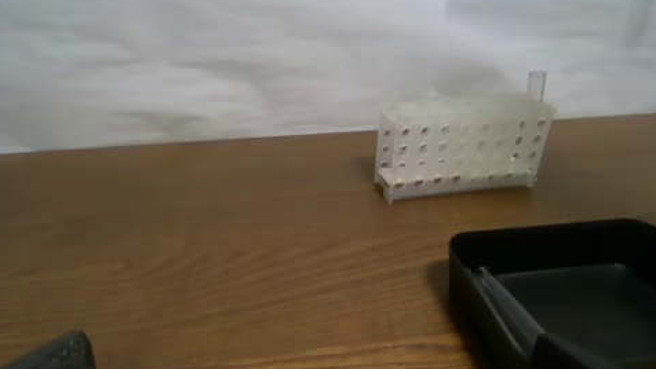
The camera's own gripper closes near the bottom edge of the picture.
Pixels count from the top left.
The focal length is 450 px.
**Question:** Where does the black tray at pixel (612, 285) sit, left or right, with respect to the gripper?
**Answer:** right

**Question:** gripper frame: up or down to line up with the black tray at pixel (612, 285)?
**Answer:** down

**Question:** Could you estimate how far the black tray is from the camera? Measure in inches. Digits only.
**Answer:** 14.3

